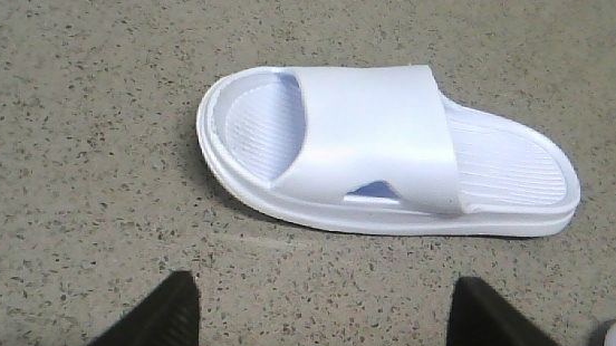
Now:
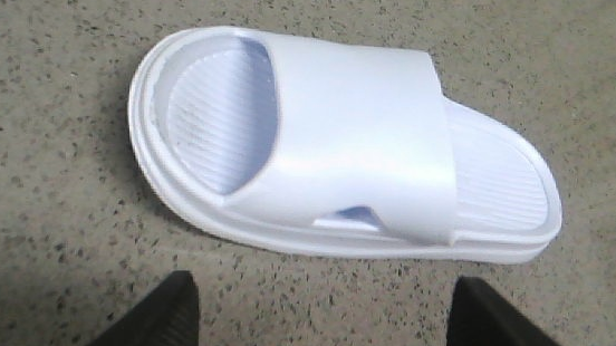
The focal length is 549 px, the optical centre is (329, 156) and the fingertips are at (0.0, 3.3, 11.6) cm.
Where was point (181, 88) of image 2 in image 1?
[234, 112]
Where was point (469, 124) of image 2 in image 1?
[483, 124]
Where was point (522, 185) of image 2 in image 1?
[540, 170]
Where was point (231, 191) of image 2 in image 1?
[276, 177]
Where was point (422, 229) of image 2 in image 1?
[434, 196]
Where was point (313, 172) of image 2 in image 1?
[336, 157]
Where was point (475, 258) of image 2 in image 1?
[502, 232]
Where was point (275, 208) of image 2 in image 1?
[310, 187]
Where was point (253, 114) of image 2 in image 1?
[290, 128]
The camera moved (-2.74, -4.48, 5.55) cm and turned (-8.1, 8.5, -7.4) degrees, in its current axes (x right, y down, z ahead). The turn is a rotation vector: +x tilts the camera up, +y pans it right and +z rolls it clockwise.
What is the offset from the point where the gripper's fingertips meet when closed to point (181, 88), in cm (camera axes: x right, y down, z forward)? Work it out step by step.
In image 1: (234, 112)
Lens distortion: small
With the camera's turn undone = (234, 112) rotated by (8.1, -8.5, 7.4) degrees = (156, 11)
Parallax in y = 11 − 88 = -77 px
Pixels from centre = 11 − 156 = -145 px
Depth = (focal length × move down − pixels from centre × move ahead) / parallax = (549 × (-4.48) − (-145) × 5.55) / (-77) = (-2459.52 − (-804.75)) / (-77) = -1654.77 / (-77) = 21.5 cm
Right of the camera = (x − centre x) × depth / focal length = (181 − 329) × 21.5 / 549 = -5.8 cm
Down from the camera = (y − centre y) × depth / focal length = (88 − 156) × 21.5 / 549 = -2.7 cm
Offset = (right, down, depth) − fingertips = (-5.8, -2.7, 21.5) − (0.0, 3.3, 11.6) = (-5.8, -6.0, 9.9) cm
Would closing now pinch that exact spot? no
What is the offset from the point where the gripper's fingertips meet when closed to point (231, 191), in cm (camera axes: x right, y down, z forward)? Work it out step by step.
In image 1: (276, 177)
Lens distortion: small
With the camera's turn undone = (276, 177) rotated by (8.1, -8.5, 7.4) degrees = (194, 86)
Parallax in y = 86 − 191 = -105 px
Pixels from centre = 86 − 156 = -70 px
Depth = (focal length × move down − pixels from centre × move ahead) / parallax = (549 × (-4.48) − (-70) × 5.55) / (-105) = (-2459.52 − (-388.5)) / (-105) = -2071.02 / (-105) = 19.7 cm
Right of the camera = (x − centre x) × depth / focal length = (231 − 329) × 19.7 / 549 = -3.5 cm
Down from the camera = (y − centre y) × depth / focal length = (191 − 156) × 19.7 / 549 = 1.3 cm
Offset = (right, down, depth) − fingertips = (-3.5, 1.3, 19.7) − (0.0, 3.3, 11.6) = (-3.5, -2.0, 8.1) cm
Would closing now pinch that exact spot? no
